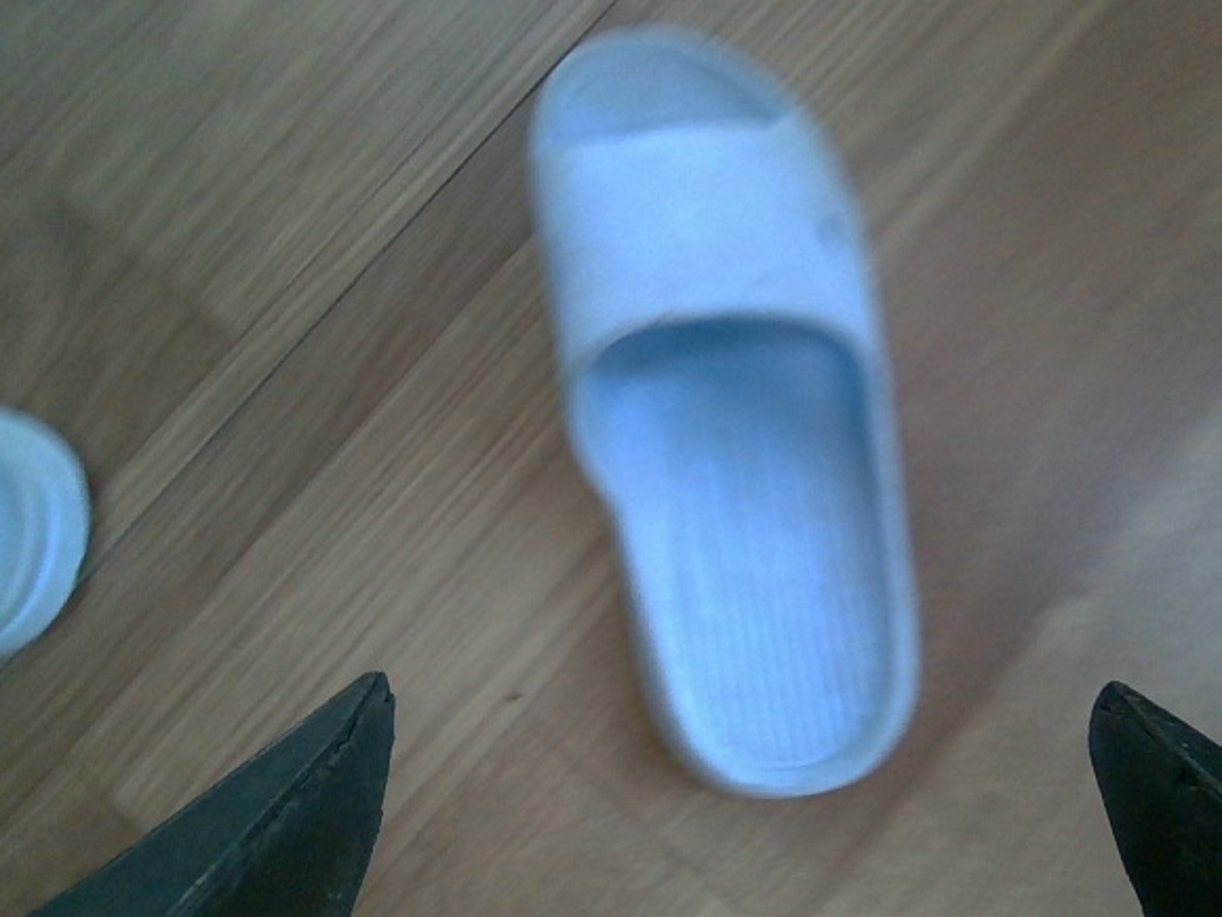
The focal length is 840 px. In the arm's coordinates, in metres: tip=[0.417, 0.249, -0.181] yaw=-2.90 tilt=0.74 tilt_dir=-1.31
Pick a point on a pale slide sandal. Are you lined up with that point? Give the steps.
Pale slide sandal: at (723, 357)
Where the gripper would land, going straight down: (704, 703)
Gap right in the picture ≈ 0.006 m
Gap up in the picture ≈ 0.103 m
Picture right, in the arm's axes = (cos(yaw), sin(yaw)) = (cos(-2.90), sin(-2.90)) = (-0.971, -0.239)
Picture up, in the arm's axes = (-sin(yaw), cos(yaw)) = (0.239, -0.971)
Move = gap right * picture right + gap up * picture up = 0.006 * (-0.971, -0.239) + 0.103 * (0.239, -0.971) = (0.019, -0.101) m
Goal = tip + move = (0.417, 0.249) + (0.019, -0.101) = (0.436, 0.148) m
Length of the move = sqrt(0.019^2 + (-0.101)^2) = 0.103 m
Lined up (within 0.02 m)? 0.103 >= 0.02, so no
